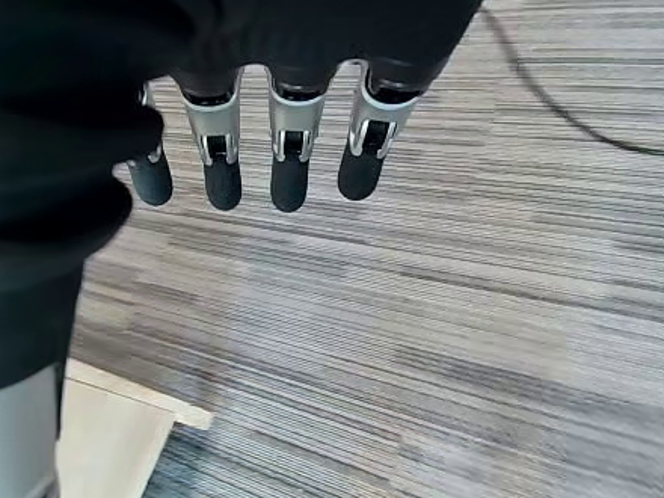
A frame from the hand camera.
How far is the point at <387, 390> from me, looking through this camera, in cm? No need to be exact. 56 cm
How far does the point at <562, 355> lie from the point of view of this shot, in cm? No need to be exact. 55 cm
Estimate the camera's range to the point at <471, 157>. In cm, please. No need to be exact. 68 cm
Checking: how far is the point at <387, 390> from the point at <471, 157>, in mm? 325 mm
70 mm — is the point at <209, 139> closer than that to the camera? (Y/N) N
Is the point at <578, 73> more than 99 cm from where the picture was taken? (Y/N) N
